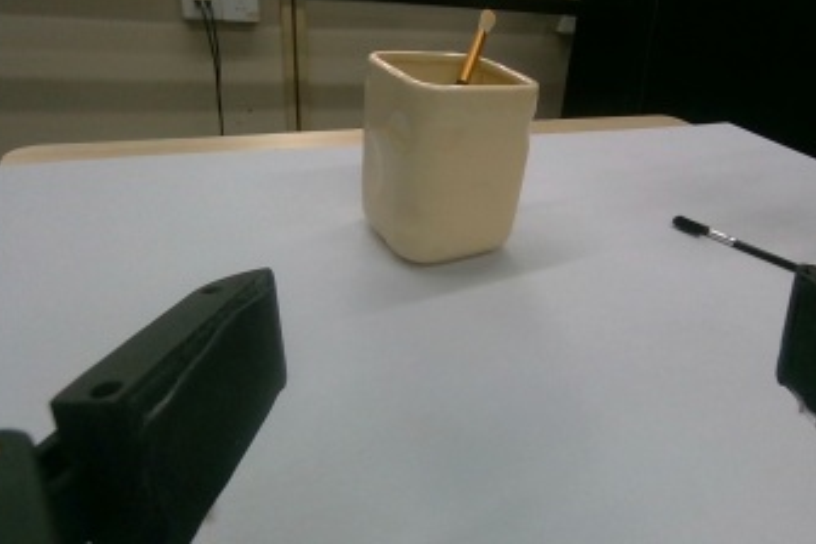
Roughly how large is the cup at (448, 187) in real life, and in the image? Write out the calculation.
True size ≈ 13.5 cm
Edges: (446, 262), (452, 55)
Apparent size = √((452 − 446)² + (262 − 55)²) = 207 px
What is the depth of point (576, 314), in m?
0.299
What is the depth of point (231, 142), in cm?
50.3
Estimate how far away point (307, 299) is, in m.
0.277
